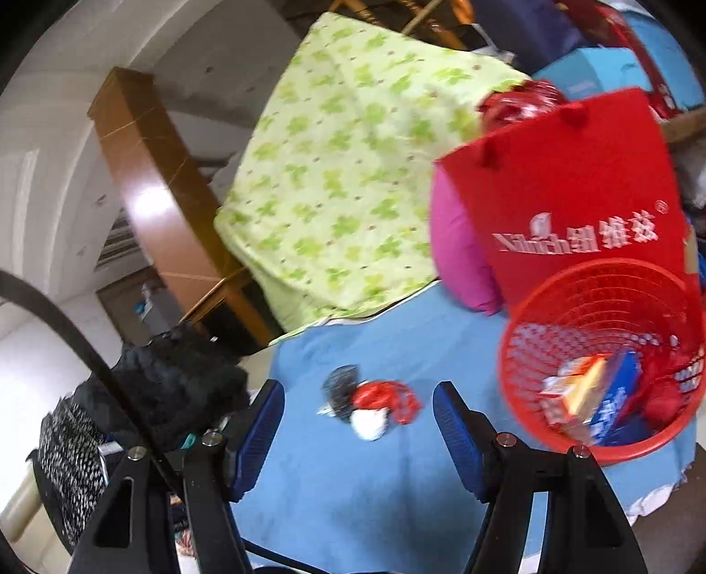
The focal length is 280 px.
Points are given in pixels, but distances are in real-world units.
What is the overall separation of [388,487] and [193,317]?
1336 mm

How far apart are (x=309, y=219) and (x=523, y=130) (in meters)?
1.09

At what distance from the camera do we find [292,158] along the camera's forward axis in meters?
1.19

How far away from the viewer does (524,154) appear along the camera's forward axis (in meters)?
0.25

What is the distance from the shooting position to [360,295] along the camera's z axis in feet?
3.65

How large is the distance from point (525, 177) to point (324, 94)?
1162 mm

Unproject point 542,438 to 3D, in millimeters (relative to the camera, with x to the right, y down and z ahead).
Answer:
(148, 115, 154)

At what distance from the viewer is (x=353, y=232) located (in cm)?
121.2

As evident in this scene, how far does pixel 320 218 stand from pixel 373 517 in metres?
1.15

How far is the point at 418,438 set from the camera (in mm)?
372

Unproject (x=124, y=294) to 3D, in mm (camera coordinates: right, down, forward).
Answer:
(-3838, 26, 3479)

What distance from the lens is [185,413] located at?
28.97 inches

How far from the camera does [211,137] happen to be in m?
2.86

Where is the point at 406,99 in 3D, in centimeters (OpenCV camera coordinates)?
(16.2, -59.0, 71.1)

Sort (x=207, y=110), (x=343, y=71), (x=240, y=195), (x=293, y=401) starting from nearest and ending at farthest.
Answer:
(x=293, y=401) < (x=343, y=71) < (x=240, y=195) < (x=207, y=110)

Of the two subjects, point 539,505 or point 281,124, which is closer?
point 539,505

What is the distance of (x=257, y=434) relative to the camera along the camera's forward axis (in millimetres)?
85

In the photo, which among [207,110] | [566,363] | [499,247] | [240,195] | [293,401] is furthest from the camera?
[207,110]

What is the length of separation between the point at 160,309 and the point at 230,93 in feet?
11.07

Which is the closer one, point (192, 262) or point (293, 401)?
point (293, 401)

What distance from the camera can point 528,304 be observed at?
0.28 m

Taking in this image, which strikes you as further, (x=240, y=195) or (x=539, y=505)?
(x=240, y=195)

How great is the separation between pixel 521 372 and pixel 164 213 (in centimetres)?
154.4
